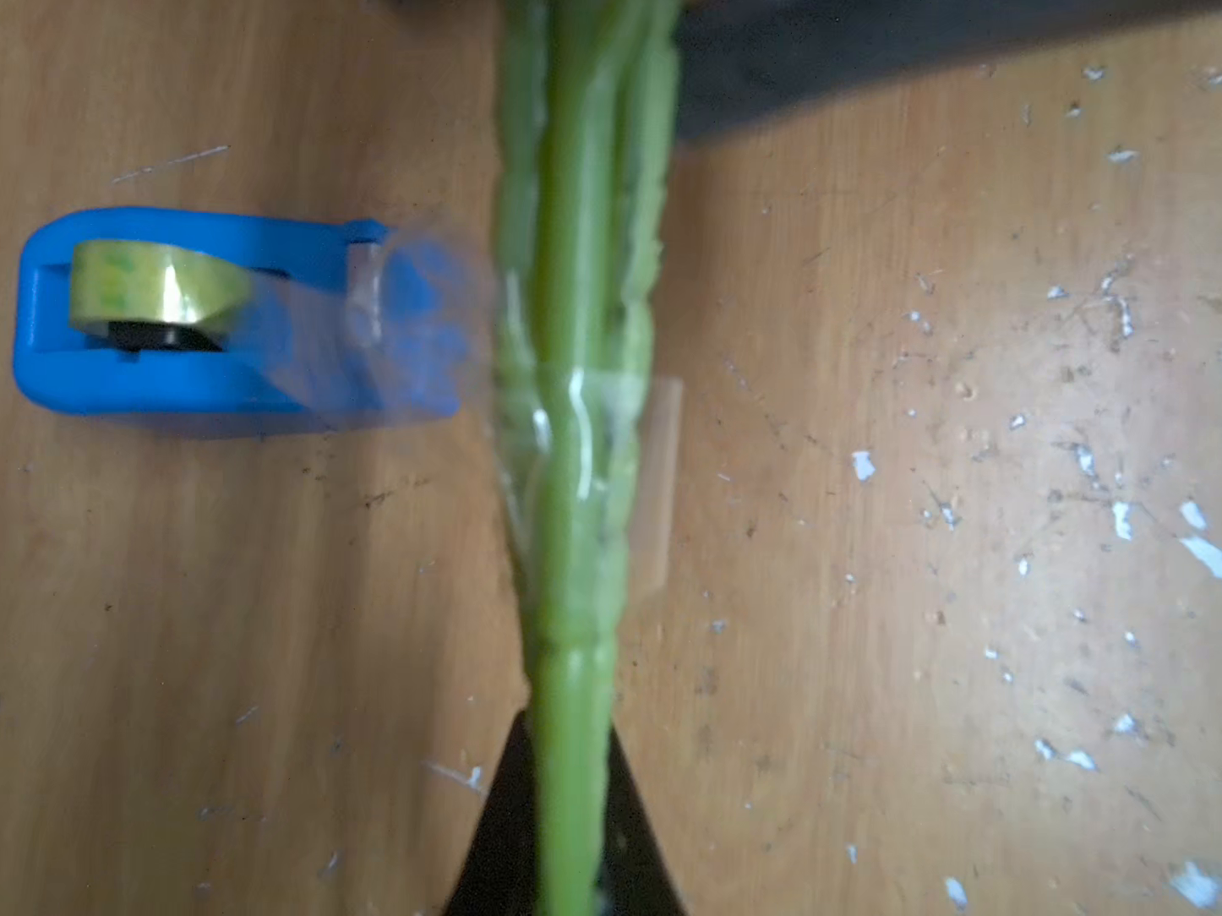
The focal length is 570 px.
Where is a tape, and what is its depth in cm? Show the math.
Location: (135, 280)
Edge pixels: (158, 325), (164, 244)
Size in the image = √((164 − 158)² + (325 − 244)²) = 81 px
Physical size ≈ 1.8 cm
Depth = focal length × physical size / size in the image = 570 × 1.8 / 81 = 12.7 cm
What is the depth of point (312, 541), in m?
0.184
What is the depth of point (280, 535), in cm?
18.6
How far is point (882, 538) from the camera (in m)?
0.155
